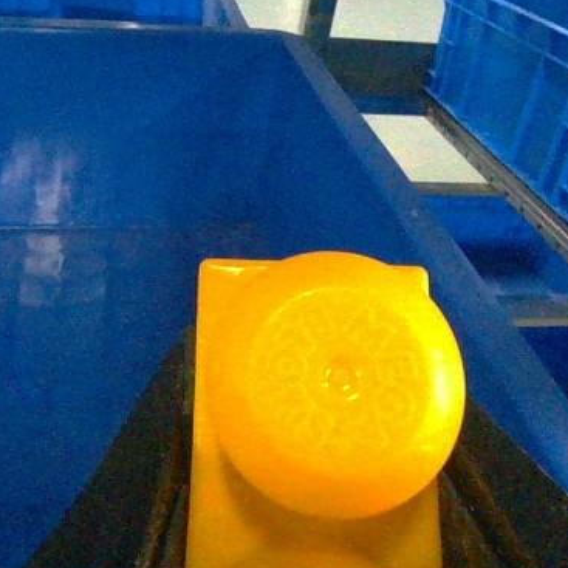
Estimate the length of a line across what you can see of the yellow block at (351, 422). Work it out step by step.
True size ≈ 2.9 cm
Edges: (194, 415), (458, 427)
Size in the image = √((458 - 194)² + (427 - 415)²) = 264 px
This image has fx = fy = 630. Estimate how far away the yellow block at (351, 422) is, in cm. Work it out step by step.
Distance = focal length × true size / size in the image = 630 × 2.9 / 264 = 6.9 cm
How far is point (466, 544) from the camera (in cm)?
6.9
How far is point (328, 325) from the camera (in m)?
0.069
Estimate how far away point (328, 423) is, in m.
0.063
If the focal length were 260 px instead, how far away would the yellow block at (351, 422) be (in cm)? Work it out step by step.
Distance = focal length × true size / size in the image = 260 × 2.9 / 264 = 2.9 cm
